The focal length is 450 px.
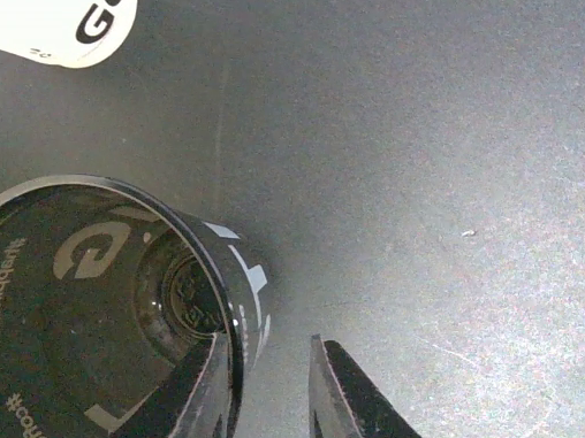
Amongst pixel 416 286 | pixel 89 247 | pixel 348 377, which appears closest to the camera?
pixel 348 377

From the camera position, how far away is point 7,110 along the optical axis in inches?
8.56

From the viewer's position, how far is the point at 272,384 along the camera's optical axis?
0.192 metres

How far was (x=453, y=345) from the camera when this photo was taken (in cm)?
17.8

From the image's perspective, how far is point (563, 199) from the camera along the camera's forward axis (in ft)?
0.557

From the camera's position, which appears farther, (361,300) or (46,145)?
(46,145)

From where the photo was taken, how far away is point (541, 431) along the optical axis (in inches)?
6.78

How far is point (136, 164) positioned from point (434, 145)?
130 millimetres

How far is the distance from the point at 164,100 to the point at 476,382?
17.5 cm

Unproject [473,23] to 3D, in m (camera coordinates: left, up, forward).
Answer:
(-0.070, 0.076, 0.175)

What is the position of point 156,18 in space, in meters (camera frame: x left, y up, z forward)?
(0.063, 0.092, 0.201)

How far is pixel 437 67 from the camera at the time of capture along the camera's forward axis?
17.8 cm

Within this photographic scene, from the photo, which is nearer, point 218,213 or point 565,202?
point 565,202

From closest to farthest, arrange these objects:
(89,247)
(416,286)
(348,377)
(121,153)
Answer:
(348,377) → (89,247) → (416,286) → (121,153)

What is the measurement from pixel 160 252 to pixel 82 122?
0.264ft

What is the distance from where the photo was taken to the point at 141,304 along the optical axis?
7.23 inches

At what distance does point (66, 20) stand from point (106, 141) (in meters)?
0.057

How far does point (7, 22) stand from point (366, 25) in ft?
0.443

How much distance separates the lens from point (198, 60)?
197 millimetres

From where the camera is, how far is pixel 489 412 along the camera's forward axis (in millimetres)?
175

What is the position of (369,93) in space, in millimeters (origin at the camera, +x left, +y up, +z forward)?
(-31, 51, 183)

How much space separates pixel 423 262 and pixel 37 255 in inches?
5.43
